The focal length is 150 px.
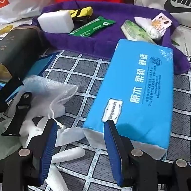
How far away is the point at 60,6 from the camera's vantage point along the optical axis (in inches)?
16.29

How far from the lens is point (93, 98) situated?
23.1cm

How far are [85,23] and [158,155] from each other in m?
0.336

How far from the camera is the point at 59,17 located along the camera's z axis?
0.302m

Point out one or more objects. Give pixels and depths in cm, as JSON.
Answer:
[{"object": "blue tissue pack", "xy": [136, 94], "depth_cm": 15.6}, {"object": "purple towel", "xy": [102, 40], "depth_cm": 25.6}, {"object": "green sachet", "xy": [93, 27], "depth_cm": 34.1}, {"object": "white sponge block", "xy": [55, 22], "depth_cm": 31.4}]

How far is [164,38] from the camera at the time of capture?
0.264 m

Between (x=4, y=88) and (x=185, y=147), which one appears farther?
(x=4, y=88)

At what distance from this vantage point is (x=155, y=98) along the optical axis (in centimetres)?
15.2

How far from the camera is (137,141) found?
132 millimetres

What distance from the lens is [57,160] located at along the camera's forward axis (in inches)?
6.50

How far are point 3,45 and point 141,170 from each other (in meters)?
0.303

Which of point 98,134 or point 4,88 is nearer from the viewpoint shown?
point 98,134

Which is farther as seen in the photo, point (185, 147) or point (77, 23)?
point (77, 23)

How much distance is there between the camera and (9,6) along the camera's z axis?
0.381m

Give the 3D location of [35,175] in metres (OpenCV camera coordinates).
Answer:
(-0.029, 0.042, 0.066)

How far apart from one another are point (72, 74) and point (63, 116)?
8.1 centimetres

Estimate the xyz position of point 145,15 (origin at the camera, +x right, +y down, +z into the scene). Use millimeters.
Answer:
(138, -207, 349)

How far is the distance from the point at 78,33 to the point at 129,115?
249mm
